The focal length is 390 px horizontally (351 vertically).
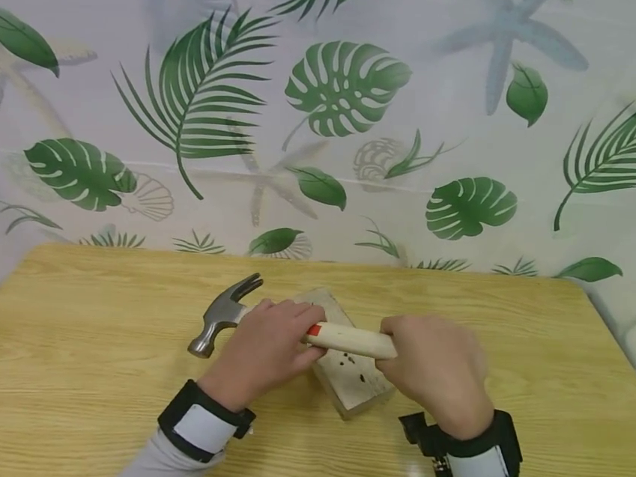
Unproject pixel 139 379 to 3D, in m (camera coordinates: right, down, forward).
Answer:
(-0.235, 0.205, 0.518)

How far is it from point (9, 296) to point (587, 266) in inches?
38.30

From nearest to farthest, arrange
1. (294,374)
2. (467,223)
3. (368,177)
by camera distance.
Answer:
(294,374) → (368,177) → (467,223)

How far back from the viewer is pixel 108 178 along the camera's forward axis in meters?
0.59

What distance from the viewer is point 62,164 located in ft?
1.86

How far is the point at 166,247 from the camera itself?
0.70m

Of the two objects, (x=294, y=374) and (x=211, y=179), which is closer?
(x=294, y=374)

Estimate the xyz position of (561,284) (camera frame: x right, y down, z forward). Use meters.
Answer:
(0.464, 0.097, 0.723)

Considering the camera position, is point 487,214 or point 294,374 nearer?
point 294,374

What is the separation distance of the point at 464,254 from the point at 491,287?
0.09 metres

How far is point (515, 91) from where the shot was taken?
465 mm

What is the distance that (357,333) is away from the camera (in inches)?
16.48

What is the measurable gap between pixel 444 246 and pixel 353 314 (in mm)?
215

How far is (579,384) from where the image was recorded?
558 millimetres

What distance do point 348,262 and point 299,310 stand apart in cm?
30.5

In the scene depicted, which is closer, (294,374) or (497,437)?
(497,437)

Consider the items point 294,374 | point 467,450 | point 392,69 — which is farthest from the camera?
point 392,69

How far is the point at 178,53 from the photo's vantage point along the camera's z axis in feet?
1.46

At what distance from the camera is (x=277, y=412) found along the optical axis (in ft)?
1.67

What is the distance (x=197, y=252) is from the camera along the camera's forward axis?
715 mm

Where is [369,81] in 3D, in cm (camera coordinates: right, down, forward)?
(6.3, -21.0, 46.6)

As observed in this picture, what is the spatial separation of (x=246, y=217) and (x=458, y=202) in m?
0.34

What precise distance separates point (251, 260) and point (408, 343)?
41.5 centimetres
